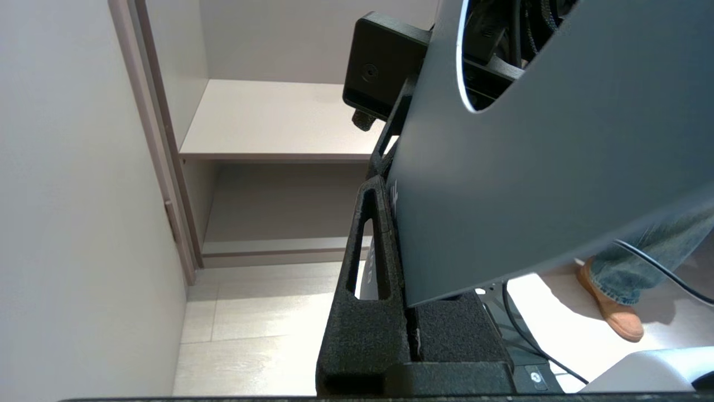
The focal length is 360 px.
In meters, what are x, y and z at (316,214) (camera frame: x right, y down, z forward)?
(-0.152, 0.035, 1.384)

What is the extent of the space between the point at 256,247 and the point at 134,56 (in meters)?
0.672

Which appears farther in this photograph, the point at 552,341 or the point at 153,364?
the point at 552,341

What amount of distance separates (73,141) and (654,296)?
5.499ft

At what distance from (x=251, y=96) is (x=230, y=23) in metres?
0.234

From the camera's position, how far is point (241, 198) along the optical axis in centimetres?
134.7

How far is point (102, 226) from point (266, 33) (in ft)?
2.867

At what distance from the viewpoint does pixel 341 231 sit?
52.21 inches

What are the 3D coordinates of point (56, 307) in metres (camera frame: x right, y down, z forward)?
(-0.355, 0.120, 0.427)

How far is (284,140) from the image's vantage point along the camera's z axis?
1.013 m

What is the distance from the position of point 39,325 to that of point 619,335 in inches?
54.41

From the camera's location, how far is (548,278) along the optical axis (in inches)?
48.18

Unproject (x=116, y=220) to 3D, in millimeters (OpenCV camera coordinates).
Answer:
(-395, 24, 598)

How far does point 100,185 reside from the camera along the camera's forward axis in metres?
0.548

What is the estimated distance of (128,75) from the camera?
666mm

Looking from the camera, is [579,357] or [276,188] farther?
[276,188]

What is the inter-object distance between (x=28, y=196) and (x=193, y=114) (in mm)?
678

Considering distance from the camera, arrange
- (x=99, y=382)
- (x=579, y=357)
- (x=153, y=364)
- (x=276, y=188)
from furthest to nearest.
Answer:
(x=276, y=188)
(x=579, y=357)
(x=153, y=364)
(x=99, y=382)

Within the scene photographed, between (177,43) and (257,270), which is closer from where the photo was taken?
(177,43)

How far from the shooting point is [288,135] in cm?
103.1

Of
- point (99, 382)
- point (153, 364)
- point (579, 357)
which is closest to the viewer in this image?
point (99, 382)

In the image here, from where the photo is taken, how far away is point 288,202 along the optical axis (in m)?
1.397

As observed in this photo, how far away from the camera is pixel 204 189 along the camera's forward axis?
117.0 centimetres
